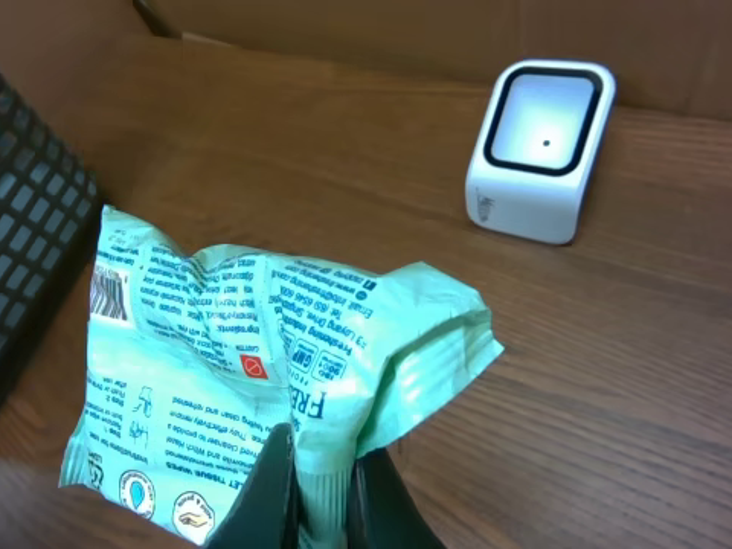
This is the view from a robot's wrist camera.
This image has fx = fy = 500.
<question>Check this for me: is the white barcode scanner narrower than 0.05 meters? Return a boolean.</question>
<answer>False</answer>
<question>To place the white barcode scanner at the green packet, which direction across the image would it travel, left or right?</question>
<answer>Left</answer>
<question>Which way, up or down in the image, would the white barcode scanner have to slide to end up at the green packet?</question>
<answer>Down</answer>
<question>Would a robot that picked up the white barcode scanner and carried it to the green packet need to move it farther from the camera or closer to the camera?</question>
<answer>Closer</answer>
